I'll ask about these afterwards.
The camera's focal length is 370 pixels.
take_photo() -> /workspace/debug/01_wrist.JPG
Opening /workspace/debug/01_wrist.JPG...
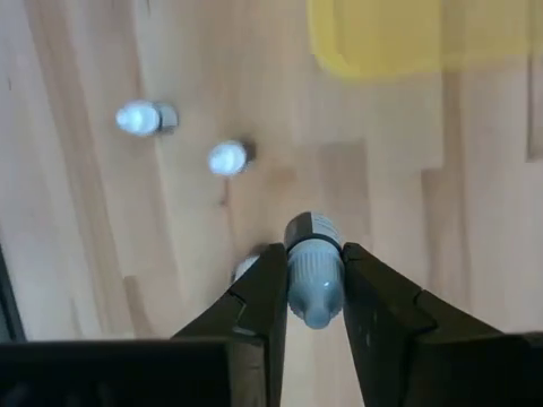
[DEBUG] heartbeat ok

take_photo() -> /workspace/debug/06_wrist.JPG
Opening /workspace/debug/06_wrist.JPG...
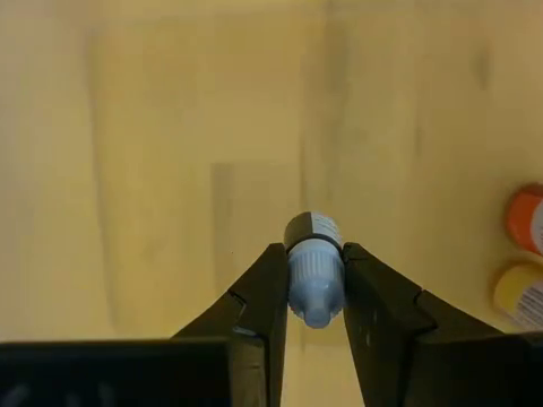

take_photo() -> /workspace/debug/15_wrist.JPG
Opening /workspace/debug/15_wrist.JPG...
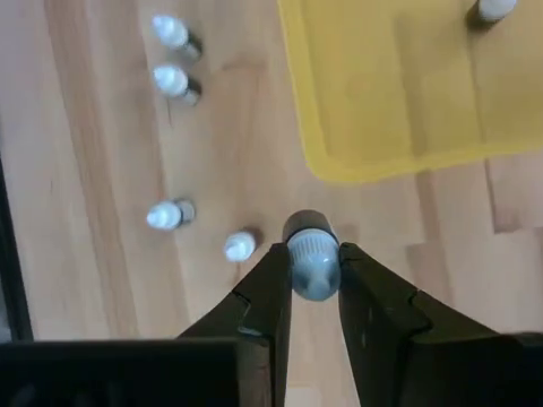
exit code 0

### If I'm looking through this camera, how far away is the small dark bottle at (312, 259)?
around 4 inches

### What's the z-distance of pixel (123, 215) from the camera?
around 11 inches

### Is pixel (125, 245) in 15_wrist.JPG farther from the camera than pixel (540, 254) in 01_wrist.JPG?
yes

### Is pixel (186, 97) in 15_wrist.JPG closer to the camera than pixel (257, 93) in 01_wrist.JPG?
no

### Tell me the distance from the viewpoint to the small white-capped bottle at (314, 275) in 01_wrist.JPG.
around 4 inches

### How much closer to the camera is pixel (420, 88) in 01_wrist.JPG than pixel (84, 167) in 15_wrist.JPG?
4 inches

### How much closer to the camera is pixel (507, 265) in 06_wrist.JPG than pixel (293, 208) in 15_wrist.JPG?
3 inches

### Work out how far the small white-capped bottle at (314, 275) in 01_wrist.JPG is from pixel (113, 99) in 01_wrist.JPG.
around 8 inches

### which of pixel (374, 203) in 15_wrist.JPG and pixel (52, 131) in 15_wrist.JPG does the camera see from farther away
pixel (52, 131) in 15_wrist.JPG

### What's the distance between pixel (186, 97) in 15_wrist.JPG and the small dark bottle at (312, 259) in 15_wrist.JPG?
around 8 inches

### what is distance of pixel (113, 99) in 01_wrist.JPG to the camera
around 10 inches

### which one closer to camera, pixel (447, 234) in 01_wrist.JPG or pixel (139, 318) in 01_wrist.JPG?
pixel (447, 234) in 01_wrist.JPG

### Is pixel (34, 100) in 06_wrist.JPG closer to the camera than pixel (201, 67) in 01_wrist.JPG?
yes

